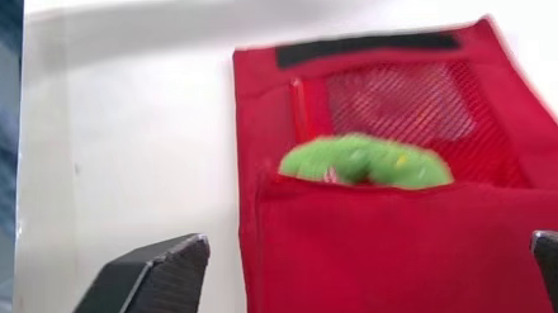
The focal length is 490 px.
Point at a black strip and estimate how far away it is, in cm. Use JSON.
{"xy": [292, 55], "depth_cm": 32.4}
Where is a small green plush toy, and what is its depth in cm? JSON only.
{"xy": [350, 159], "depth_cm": 23.1}
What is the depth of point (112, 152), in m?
0.281
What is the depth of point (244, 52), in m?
0.331
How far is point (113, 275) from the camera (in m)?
0.073
